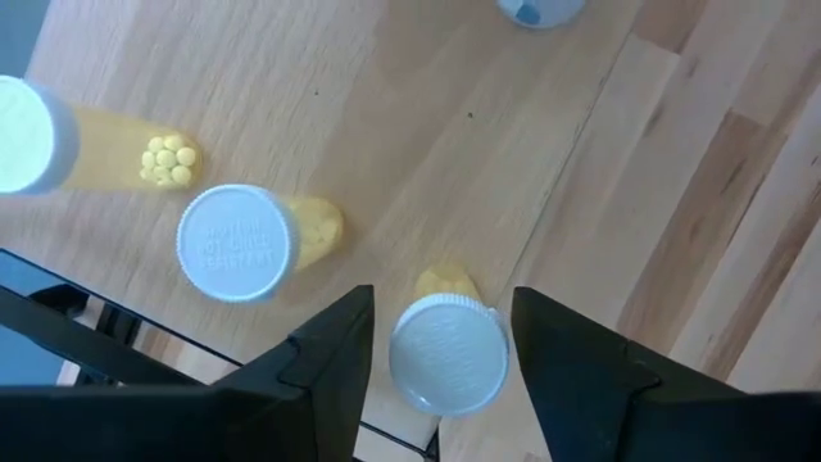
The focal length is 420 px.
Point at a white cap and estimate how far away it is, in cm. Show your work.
Position in the image: (237, 231)
Edges: (177, 243), (298, 243)
Span in pixels = 298 − 177 = 121 px
Physical span ≈ 2.7 cm
Depth = focal length × physical span / span in pixels = 420 × 2.7 / 121 = 9.4 cm
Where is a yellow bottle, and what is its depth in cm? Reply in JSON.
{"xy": [72, 146], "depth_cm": 9.7}
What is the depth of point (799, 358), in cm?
28.6
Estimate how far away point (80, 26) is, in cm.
15.1
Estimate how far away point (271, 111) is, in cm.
14.9
